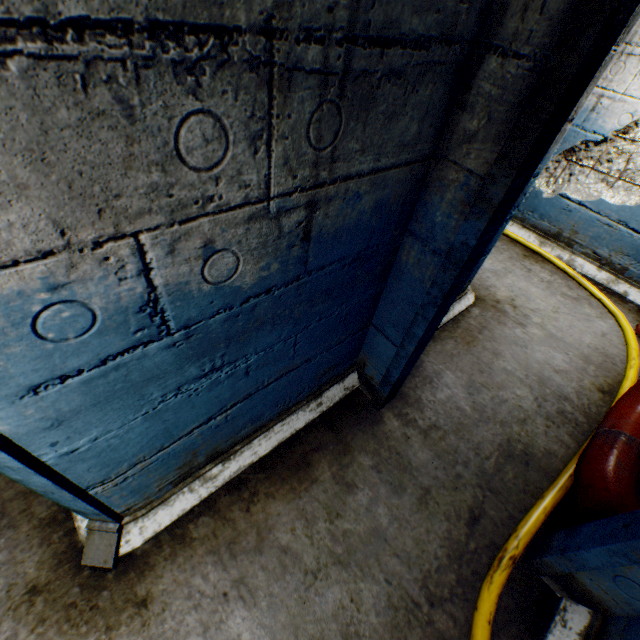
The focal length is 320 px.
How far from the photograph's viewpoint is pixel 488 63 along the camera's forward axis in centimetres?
98

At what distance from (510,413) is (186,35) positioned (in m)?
2.73

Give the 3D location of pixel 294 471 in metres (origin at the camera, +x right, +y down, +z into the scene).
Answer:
(-0.15, 0.90, 1.91)

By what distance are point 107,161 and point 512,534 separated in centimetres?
242

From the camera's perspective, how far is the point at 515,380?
260 centimetres

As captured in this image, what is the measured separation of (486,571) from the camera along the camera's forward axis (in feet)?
5.59

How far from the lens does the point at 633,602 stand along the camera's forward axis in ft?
4.45

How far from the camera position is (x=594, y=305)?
3.43 metres

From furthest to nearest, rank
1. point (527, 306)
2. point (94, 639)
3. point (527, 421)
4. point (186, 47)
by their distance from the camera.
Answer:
point (527, 306)
point (527, 421)
point (94, 639)
point (186, 47)

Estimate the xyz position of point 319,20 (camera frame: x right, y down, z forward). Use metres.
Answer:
(0.00, -0.60, 0.65)

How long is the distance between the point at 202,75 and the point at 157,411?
100cm

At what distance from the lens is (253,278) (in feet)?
3.30

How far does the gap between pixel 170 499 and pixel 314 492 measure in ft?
2.51

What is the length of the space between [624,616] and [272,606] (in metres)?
1.57

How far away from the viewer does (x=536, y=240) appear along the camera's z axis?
403cm

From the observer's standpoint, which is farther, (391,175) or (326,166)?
(391,175)

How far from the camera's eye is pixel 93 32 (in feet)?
1.50

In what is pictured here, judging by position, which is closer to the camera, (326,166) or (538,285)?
(326,166)

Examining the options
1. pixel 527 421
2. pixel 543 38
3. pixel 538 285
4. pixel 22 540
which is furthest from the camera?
pixel 538 285

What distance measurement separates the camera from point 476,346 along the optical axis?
2.79 meters

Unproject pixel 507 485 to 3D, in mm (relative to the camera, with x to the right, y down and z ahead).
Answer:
(1184, 1045, 2021)

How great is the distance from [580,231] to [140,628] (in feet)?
16.5

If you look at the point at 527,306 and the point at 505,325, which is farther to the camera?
the point at 527,306
